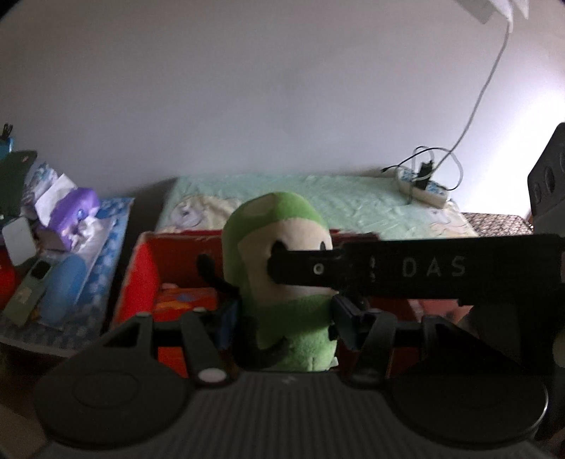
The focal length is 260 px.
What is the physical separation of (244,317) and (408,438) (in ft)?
0.322

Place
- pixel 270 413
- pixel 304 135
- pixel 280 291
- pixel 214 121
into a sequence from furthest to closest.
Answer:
pixel 304 135
pixel 214 121
pixel 280 291
pixel 270 413

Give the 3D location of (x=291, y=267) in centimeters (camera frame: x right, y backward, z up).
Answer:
(0.0, -11.0, -1.3)

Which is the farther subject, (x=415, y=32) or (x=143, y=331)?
(x=415, y=32)

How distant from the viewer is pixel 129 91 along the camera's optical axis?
0.449 meters

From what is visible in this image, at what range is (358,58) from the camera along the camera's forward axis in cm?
49.5

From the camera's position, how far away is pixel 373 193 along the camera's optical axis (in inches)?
25.35

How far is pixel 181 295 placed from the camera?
300 millimetres

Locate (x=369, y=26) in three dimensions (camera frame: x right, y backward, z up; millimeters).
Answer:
(179, -439, 478)

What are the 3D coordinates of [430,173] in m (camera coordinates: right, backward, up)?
(0.349, -0.582, 0.155)

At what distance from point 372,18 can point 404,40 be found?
0.323ft

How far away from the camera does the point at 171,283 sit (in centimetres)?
31.6

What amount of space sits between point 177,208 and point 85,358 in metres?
0.502

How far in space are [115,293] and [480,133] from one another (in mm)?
1093

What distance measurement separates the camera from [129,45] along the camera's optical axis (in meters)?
0.377

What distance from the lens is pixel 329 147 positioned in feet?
2.102

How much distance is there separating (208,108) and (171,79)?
11.5 cm

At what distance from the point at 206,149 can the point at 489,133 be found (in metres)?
0.901

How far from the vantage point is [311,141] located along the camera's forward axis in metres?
0.622

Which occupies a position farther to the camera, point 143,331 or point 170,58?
point 170,58

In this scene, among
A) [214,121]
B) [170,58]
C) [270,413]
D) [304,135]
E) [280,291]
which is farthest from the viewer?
[304,135]

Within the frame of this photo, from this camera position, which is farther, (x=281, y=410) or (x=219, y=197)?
(x=219, y=197)

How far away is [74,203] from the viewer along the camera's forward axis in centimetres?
40.7
